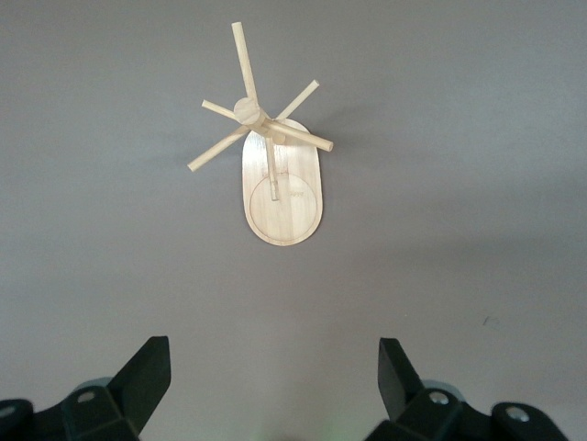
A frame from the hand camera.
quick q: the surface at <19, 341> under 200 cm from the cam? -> Yes
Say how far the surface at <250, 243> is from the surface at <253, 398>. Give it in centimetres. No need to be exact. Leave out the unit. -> 31
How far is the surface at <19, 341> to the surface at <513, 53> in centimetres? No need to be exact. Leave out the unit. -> 105
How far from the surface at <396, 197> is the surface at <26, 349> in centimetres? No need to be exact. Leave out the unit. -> 78
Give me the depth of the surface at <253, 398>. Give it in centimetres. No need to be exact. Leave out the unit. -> 70
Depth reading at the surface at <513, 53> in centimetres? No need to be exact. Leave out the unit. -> 58
